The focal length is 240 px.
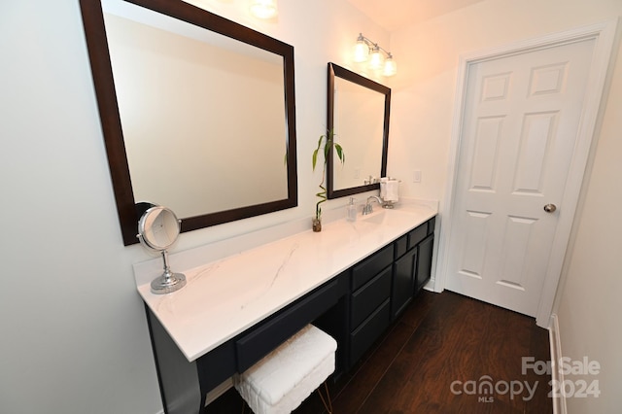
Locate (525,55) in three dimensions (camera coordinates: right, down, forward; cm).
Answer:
(160, -113, 182)

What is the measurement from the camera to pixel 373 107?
2270mm

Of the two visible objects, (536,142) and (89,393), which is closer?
(89,393)

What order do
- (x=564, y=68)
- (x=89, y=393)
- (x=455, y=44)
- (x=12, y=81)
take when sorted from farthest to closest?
1. (x=455, y=44)
2. (x=564, y=68)
3. (x=89, y=393)
4. (x=12, y=81)

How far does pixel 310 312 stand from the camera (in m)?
1.09

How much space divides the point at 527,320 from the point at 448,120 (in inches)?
71.1

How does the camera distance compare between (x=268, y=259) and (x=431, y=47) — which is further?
(x=431, y=47)

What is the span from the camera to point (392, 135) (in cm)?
248

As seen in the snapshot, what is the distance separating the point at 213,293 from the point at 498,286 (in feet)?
7.91

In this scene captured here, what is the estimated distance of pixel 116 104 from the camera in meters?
0.95

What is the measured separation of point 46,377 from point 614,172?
8.85 feet

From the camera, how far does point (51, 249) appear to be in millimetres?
878

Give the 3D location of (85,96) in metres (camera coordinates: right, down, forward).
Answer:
(-0.83, -0.40, 0.89)

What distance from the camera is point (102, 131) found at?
0.93 m

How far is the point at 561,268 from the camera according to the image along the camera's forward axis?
1.84 m

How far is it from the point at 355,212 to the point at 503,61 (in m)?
1.64

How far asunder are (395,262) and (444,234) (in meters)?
0.93

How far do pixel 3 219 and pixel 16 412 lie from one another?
70 cm

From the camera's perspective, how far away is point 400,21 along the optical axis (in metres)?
2.15

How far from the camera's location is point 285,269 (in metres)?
1.21

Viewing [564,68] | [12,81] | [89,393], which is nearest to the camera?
[12,81]

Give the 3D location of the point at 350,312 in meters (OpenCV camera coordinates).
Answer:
(0.22, 0.59, 1.36)

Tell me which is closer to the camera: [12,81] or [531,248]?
[12,81]
